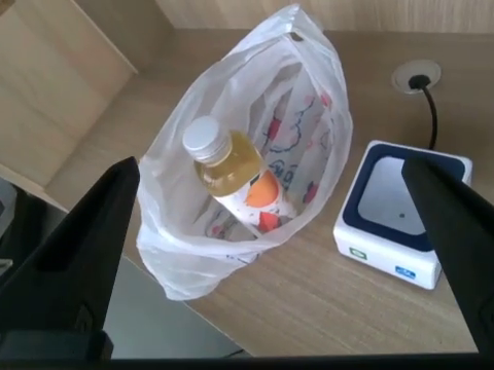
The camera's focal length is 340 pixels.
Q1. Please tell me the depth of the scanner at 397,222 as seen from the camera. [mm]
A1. About 299 millimetres from the camera.

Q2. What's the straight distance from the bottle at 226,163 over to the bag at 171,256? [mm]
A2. I'd say 153 millimetres.

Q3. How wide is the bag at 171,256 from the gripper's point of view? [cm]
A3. About 32.0 centimetres, judging by the image.

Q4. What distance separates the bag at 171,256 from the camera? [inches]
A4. I'd say 15.2 inches.

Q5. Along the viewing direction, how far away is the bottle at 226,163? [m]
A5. The depth is 0.293 metres.

